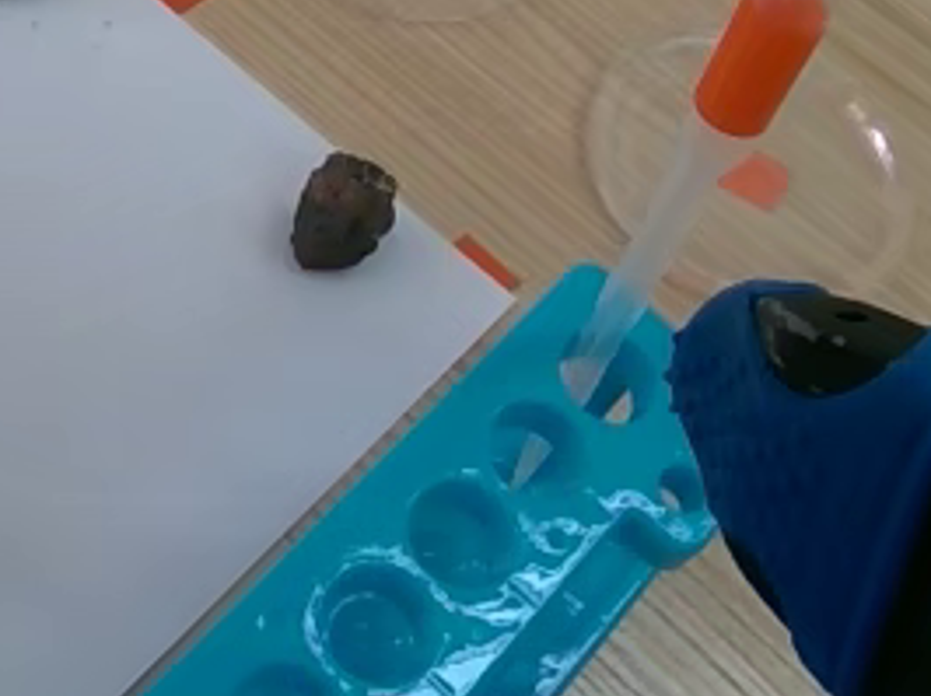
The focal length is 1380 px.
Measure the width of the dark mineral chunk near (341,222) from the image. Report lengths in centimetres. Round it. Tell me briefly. The real-world width of the dark mineral chunk near (341,222) is close to 2 cm.
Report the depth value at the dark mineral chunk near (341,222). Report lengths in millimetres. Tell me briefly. In camera coordinates, the dark mineral chunk near (341,222) has a depth of 322 mm.
